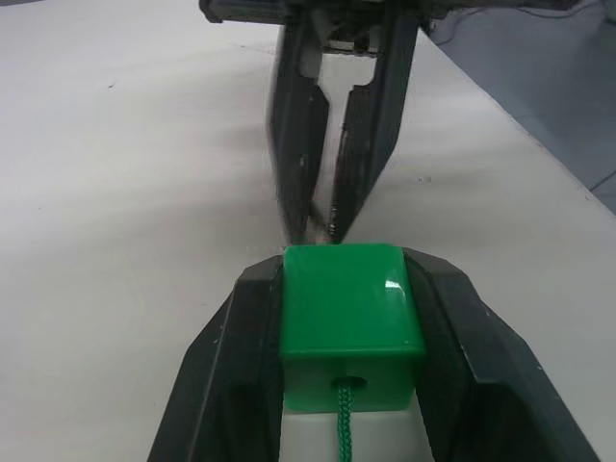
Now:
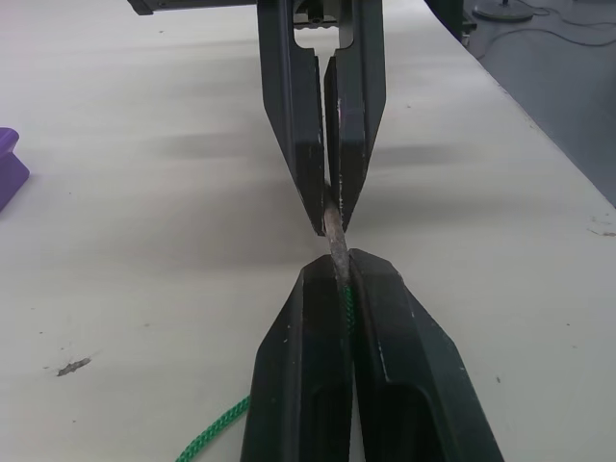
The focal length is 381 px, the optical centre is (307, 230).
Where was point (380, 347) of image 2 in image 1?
on the gripper
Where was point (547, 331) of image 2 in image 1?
out of view
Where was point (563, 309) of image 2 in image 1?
out of view
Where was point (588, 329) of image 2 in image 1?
out of view
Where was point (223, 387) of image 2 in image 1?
out of view
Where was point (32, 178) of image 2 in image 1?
out of view
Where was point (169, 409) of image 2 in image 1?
out of view
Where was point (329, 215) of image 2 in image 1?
moved
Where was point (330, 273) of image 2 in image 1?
on the gripper
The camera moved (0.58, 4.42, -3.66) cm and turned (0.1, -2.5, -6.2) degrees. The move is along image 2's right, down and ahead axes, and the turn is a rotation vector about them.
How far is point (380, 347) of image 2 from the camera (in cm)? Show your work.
Match in image 1: it moves with the camera, so can't triangulate
Depth ≈ 6.3 cm
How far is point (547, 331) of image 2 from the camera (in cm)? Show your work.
Match in image 1: out of view, so can't triangulate
Depth ≈ 9.9 cm
